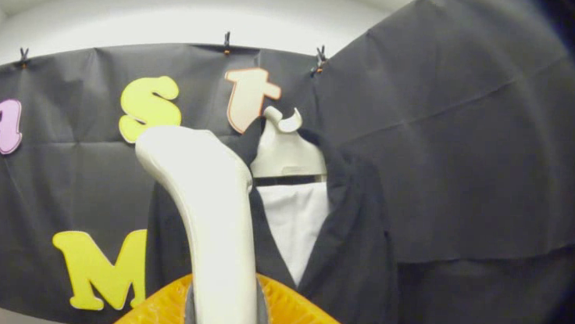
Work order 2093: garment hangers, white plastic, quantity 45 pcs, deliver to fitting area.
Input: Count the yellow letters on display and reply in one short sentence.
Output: There are two yellow letters.
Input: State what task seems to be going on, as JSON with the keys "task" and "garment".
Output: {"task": "handling or hanging up clothing", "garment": "dark jacket"}
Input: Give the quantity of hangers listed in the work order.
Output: 45 pcs
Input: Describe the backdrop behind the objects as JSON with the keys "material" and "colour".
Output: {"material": "fabric-like sheet", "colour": "black"}
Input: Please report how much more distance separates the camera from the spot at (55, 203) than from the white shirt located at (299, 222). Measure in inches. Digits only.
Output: 3.8
